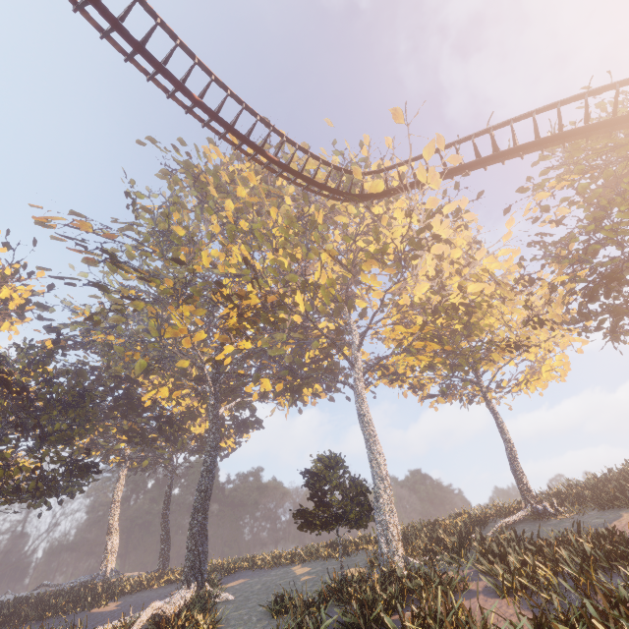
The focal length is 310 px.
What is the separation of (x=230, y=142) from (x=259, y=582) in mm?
28211

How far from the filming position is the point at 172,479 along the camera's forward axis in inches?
1446

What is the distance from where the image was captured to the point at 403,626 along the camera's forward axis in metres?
9.30

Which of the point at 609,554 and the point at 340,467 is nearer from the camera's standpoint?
the point at 609,554

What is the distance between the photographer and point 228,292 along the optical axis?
23250 millimetres

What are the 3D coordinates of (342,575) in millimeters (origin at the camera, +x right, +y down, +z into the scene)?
(1538, 14325, 17266)

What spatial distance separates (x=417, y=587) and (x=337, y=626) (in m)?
3.97

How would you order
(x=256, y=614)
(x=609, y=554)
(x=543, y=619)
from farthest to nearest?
(x=256, y=614), (x=609, y=554), (x=543, y=619)

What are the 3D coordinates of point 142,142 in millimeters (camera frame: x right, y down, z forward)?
(-17250, -17152, 31453)

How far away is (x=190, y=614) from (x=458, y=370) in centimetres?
2088

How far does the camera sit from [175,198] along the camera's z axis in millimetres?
31906

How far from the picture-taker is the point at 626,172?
1834 cm

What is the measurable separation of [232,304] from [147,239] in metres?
7.18

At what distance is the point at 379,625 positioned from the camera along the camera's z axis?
9734mm

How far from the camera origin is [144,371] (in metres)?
32.7

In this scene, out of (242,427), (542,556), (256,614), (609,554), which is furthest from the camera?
(242,427)

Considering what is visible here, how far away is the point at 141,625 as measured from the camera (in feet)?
39.4

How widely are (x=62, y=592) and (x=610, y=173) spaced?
2028 inches

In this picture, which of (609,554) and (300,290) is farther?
(300,290)

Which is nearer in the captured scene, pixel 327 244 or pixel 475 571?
pixel 475 571

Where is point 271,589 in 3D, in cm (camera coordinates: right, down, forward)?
(-263, 1688, 1933)

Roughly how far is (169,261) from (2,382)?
41.5 ft

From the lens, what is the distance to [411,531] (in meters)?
22.2
